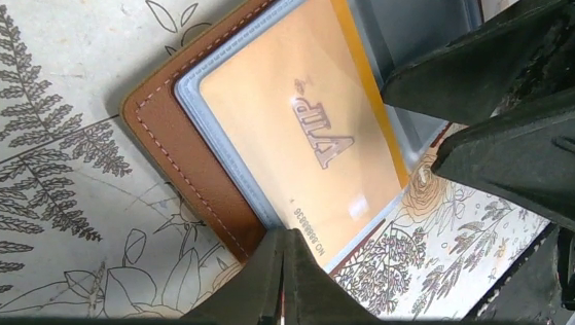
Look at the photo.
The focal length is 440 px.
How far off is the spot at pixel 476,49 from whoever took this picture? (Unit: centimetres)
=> approximately 16.2 centimetres
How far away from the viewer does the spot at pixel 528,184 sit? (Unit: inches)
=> approximately 5.5 inches
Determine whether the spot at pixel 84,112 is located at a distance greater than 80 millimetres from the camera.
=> yes
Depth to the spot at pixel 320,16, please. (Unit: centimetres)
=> approximately 13.8 centimetres
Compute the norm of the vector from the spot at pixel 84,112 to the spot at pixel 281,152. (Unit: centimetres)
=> approximately 5.6 centimetres
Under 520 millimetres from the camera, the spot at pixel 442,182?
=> yes
